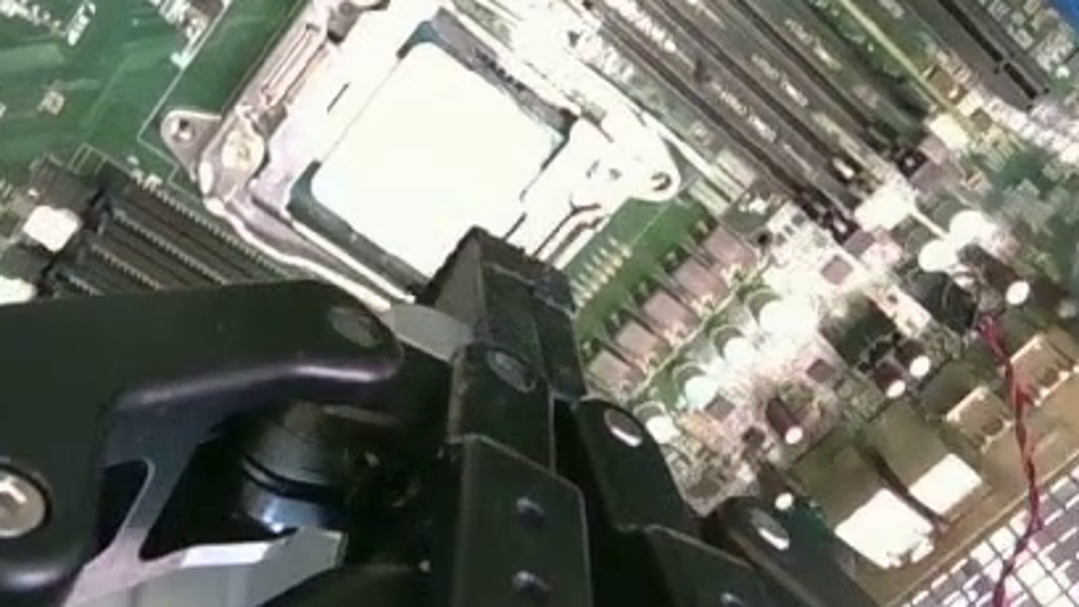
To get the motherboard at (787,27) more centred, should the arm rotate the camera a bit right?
yes
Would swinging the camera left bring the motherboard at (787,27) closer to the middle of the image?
no
